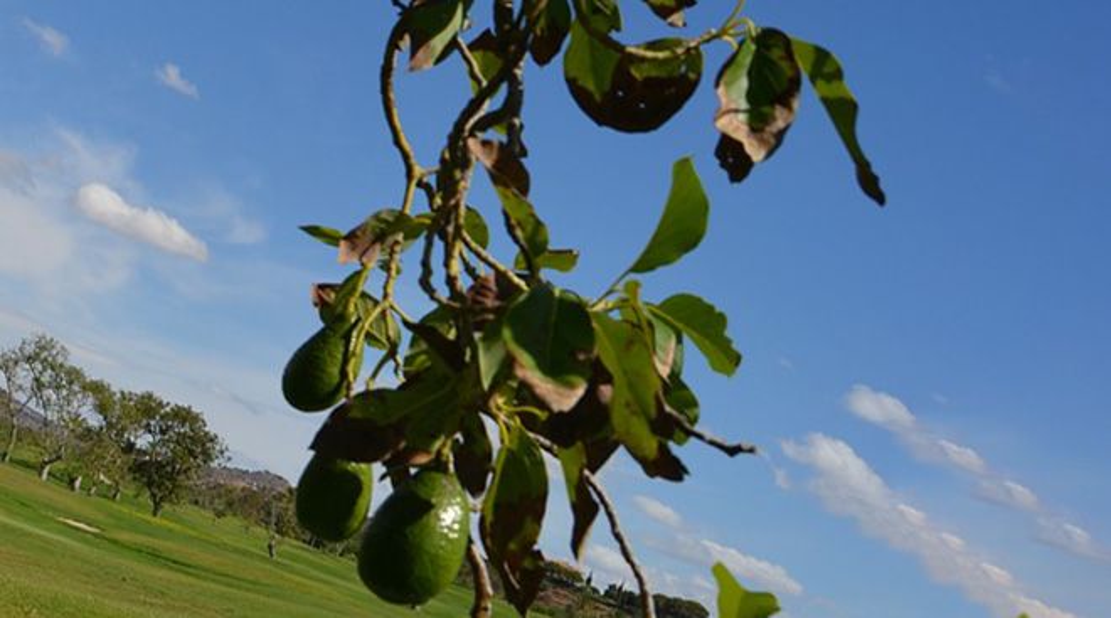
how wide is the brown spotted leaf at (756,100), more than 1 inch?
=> yes
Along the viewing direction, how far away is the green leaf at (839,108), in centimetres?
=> It's roughly 122.7 centimetres from the lens.
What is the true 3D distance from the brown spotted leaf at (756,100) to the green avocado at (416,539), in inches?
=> Around 17.0 inches, point to point.
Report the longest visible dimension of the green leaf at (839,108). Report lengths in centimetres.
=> Roughly 12.8 centimetres at its longest.
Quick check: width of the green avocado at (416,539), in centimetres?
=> Best guess: 7.9 centimetres.
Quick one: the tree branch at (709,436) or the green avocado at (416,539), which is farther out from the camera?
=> The green avocado sits farther back.
